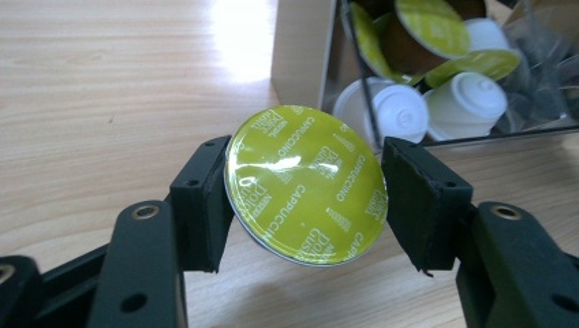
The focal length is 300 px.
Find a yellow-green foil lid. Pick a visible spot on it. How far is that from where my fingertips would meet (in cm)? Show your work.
Where the fingertips would meet: pixel (302, 151), depth ≈ 10.8 cm
Yellow-green foil lid: pixel (306, 186), depth ≈ 7.9 cm
Forward = object depth - fingertip depth = 7.9 - 10.8 = -2.9 cm
Right of the fingertips ≈ 0.0 cm
Down from the fingertips ≈ 1.1 cm
Straight-line distance = sqrt(forward^2 + right^2 + down^2) = sqrt((-2.9)^2 + 0.0^2 + 1.1^2) = 3.1 cm
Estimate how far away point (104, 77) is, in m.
0.26
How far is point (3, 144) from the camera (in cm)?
20.0
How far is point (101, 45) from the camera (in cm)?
28.4
